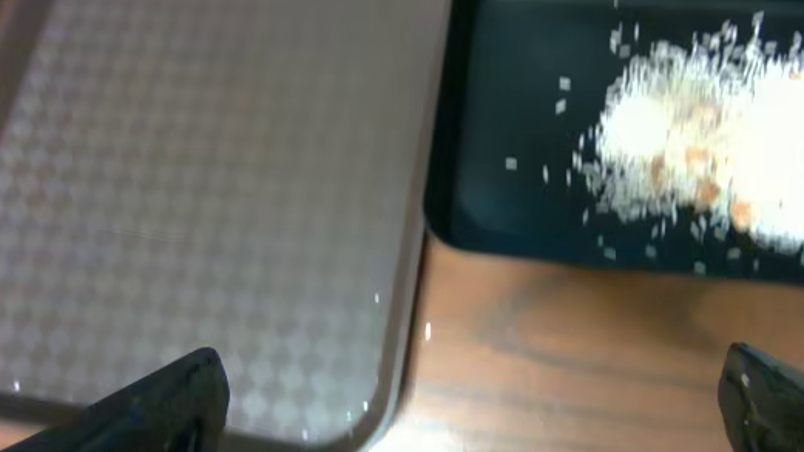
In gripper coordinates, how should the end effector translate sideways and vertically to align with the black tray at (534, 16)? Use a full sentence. To center the black tray at (534, 16) on the tool axis, the gripper moves 4.3 cm to the right and 5.1 cm up.
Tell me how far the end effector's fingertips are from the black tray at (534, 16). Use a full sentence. The black tray at (534, 16) lies roughly 26.8 cm from the fingertips.
